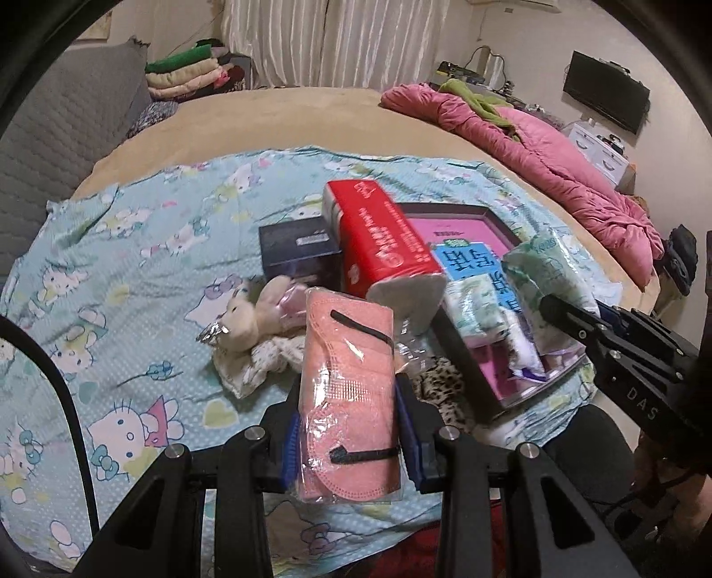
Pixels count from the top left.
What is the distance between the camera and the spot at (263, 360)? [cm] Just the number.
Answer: 20.1
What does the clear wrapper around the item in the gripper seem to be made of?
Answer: Thin clear plastic
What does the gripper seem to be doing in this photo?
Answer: It is holding up a packaged item above a bed with various objects on it.
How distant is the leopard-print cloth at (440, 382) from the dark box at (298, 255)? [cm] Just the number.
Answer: 17.1
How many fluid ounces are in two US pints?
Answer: 32 fluid ounces
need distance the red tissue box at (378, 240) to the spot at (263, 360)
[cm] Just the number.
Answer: 13.9
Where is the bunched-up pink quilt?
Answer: On the right side of the bed
